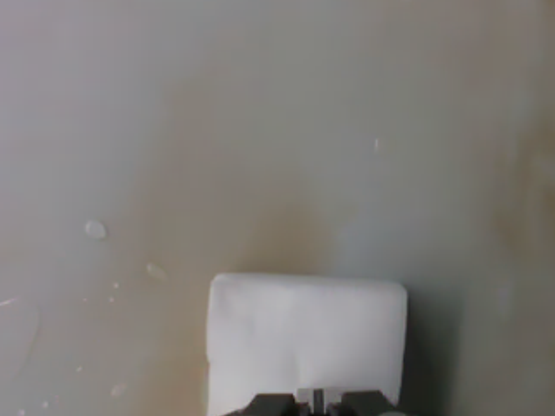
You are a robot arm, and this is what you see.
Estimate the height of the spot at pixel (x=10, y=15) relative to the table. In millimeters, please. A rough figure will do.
0
